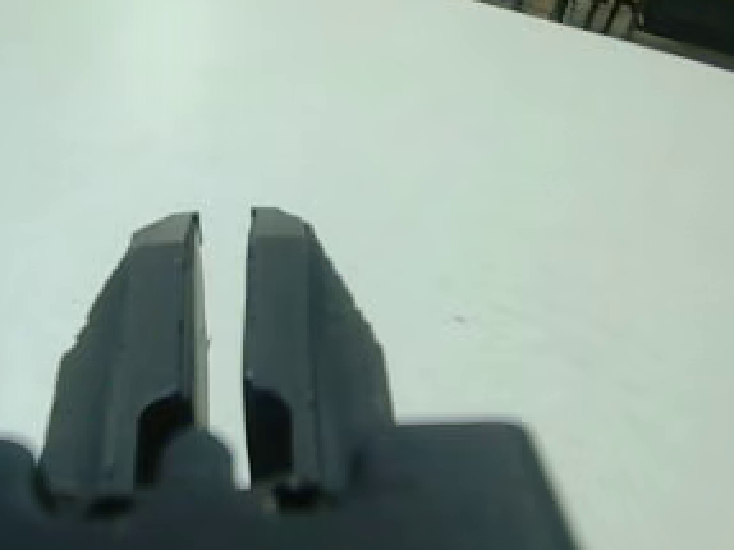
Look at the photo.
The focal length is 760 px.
Where along the depth axis is the point at (34, 423), counting from the camera, in centimeters?
=> Approx. 19.3 cm
Is the distance from the camera to the point at (418, 116) greater than the distance to the point at (249, 180)? Return a boolean.
=> True
Find the depth of the point at (88, 3). (Unit: centimeters)
=> Approx. 45.5 cm
What is the distance between the camera and the point at (98, 60), in centimeters?
=> Approx. 39.0 cm
